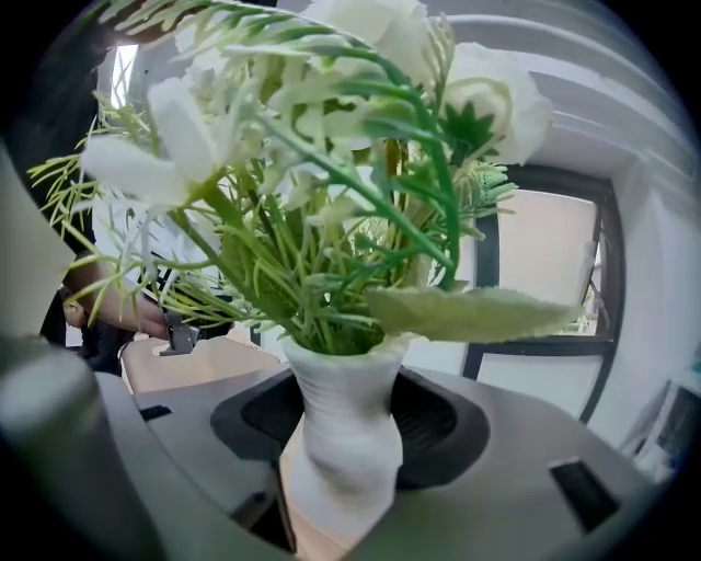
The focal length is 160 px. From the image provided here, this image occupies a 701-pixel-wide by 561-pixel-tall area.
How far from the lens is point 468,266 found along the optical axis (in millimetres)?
687

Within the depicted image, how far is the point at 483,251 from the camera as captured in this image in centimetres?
59.9

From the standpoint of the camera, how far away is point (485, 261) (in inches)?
23.42
